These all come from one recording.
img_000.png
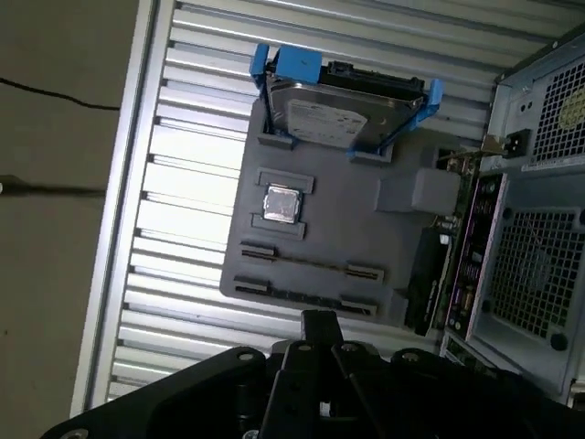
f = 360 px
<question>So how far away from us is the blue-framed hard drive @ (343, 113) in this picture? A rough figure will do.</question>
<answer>That's 255mm.</answer>
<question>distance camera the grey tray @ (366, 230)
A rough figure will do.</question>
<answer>Around 371mm.</answer>
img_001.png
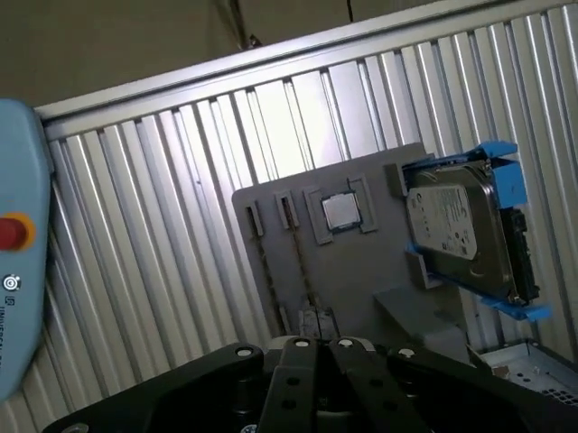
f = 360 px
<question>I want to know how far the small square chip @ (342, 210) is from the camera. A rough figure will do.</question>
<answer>358mm.</answer>
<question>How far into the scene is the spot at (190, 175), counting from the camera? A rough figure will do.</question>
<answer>It's roughly 369mm from the lens.</answer>
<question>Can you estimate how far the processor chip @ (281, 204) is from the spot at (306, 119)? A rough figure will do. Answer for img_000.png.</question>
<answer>That's roughly 98mm.</answer>
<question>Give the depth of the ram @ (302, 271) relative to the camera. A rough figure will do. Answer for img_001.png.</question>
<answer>The ram @ (302, 271) sits about 372mm away.</answer>
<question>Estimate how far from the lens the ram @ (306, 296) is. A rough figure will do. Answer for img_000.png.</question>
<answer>About 373mm from the camera.</answer>
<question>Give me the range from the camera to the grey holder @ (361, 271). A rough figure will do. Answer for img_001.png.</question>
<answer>The depth is 375mm.</answer>
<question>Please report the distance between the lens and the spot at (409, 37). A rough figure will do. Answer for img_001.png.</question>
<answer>About 366mm.</answer>
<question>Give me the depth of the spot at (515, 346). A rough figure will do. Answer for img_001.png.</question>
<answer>That's 388mm.</answer>
